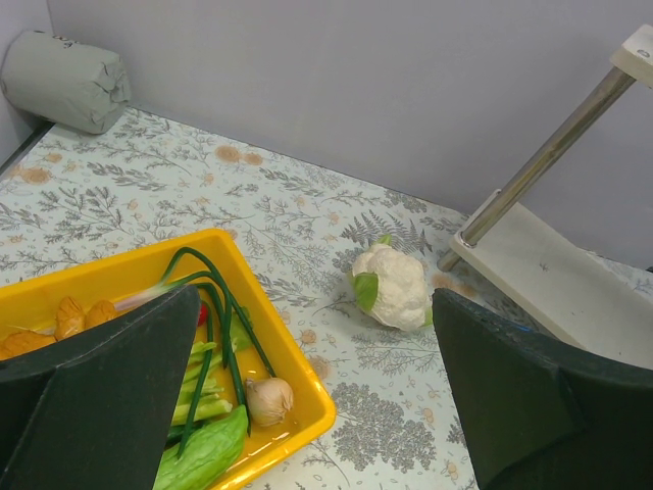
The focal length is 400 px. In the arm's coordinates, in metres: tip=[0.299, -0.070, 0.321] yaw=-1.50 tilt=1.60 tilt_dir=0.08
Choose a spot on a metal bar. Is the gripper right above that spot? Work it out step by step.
Metal bar: pixel (615, 84)
Where the gripper would land: (214, 461)
Error right in the picture ≈ 0.289 m
Error up in the picture ≈ 0.286 m
Picture right, in the arm's axes = (cos(yaw), sin(yaw)) = (cos(-1.50), sin(-1.50)) = (0.071, -0.997)
Picture up, in the arm's axes = (-sin(yaw), cos(yaw)) = (0.997, 0.071)
Move = error right × picture right + error up × picture up = 0.289 × (0.071, -0.997) + 0.286 × (0.997, 0.071) = (0.306, -0.268) m
Goal = tip + move = (0.299, -0.070) + (0.306, -0.268) = (0.605, -0.338) m
Length of the move = √(0.306² + (-0.268)²) = 0.407 m
Lined up (within 0.02 m)? 0.407 ≥ 0.02, so no
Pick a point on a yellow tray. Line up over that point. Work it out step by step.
Yellow tray: pixel (114, 278)
Where the gripper would land: (214, 461)
Error right in the picture ≈ -0.127 m
Error up in the picture ≈ 0.155 m
Picture right, in the arm's axes = (cos(yaw), sin(yaw)) = (cos(-1.50), sin(-1.50)) = (0.071, -0.997)
Picture up, in the arm's axes = (-sin(yaw), cos(yaw)) = (0.997, 0.071)
Move = error right × picture right + error up × picture up = -0.127 × (0.071, -0.997) + 0.155 × (0.997, 0.071) = (0.146, 0.138) m
Goal = tip + move = (0.299, -0.070) + (0.146, 0.138) = (0.445, 0.068) m
Length of the move = √(0.146² + 0.138²) = 0.201 m
Lined up before the move (within 0.02 m)? 0.201 ≥ 0.02, so no
